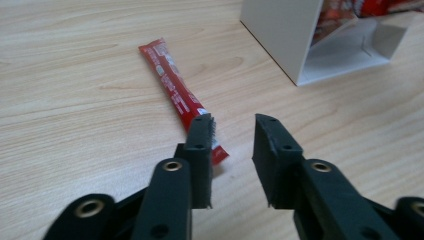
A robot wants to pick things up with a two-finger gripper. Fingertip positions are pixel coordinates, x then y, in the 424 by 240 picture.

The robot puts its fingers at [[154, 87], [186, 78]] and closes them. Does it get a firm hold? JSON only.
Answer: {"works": true}

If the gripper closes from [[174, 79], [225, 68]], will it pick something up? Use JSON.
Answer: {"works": false, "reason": "finger_hits_object"}

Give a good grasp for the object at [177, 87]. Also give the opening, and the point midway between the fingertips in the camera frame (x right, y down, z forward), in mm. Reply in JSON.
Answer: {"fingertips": [[147, 85], [189, 74]], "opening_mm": 40, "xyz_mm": [-39, -36, 195]}

